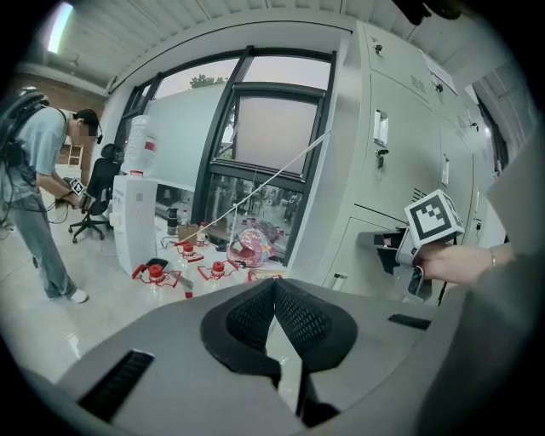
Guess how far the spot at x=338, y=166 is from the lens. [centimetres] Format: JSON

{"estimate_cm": 36.5}

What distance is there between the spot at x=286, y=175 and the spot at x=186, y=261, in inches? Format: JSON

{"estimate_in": 36.0}

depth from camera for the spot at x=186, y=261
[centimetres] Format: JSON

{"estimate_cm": 64.9}

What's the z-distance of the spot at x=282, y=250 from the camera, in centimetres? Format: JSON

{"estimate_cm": 116.3}

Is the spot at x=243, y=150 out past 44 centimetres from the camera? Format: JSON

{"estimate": true}

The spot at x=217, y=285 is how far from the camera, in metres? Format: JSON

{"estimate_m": 0.599}

